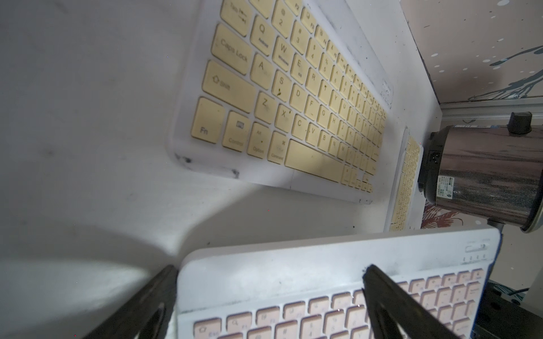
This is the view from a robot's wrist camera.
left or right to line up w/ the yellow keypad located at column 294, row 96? right
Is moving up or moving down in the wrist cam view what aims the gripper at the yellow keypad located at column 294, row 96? up
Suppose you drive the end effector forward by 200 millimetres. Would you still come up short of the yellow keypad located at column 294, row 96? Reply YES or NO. NO
